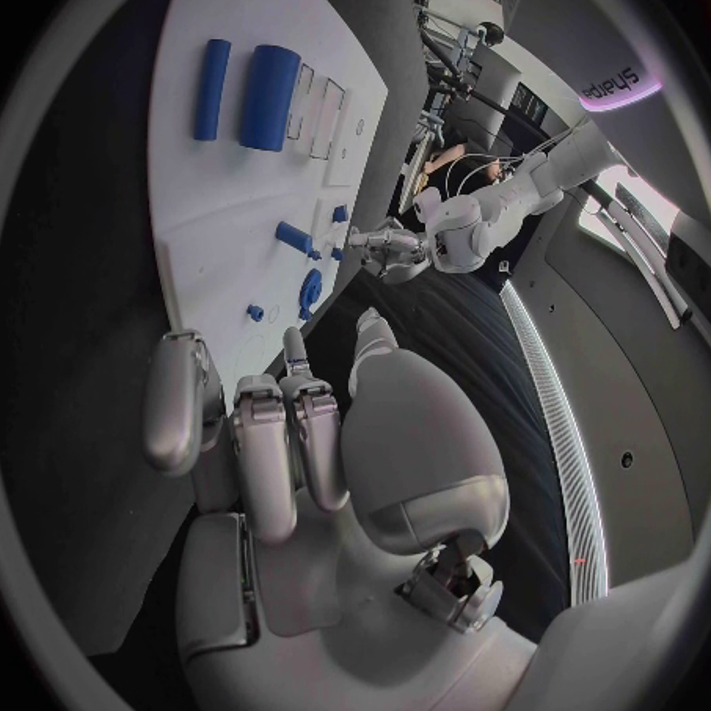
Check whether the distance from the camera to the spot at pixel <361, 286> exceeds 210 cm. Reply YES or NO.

NO

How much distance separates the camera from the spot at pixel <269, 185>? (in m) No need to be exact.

0.16 m

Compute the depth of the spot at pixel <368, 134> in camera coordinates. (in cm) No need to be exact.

27 cm

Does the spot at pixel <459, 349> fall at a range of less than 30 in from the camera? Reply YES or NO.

NO

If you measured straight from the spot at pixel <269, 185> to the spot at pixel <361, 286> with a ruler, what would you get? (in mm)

1118 mm

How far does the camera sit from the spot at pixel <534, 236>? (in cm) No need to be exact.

240 cm

